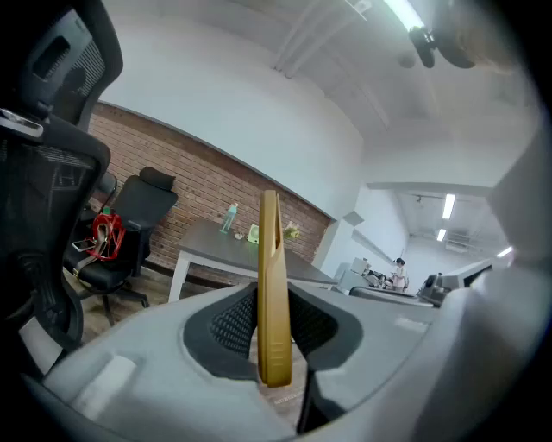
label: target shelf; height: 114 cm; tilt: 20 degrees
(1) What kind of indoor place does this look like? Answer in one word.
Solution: Office
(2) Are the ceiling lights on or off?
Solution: The ceiling lights are on.
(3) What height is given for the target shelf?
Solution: 114 cm
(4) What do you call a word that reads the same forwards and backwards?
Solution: A palindrome
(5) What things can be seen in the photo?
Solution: Gripper, yellow object, black office chairs, table, small figurine, red item, brick wall, ceiling lights
(6) Camera-to-table at pixel 207,241 range?
Solution: Approximately 698 mm
